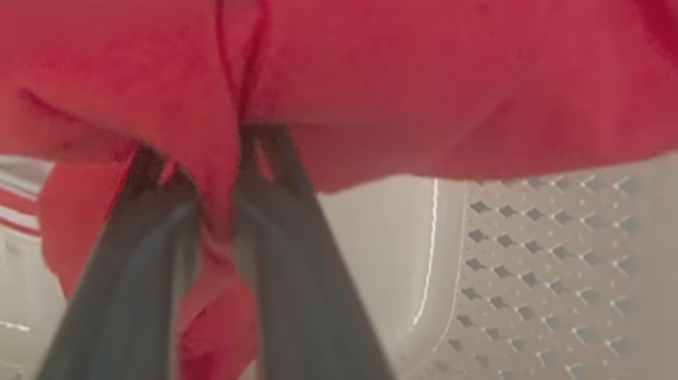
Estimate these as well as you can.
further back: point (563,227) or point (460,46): point (563,227)
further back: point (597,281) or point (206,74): point (597,281)
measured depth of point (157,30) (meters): 0.087
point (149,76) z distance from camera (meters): 0.085
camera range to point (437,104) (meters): 0.101
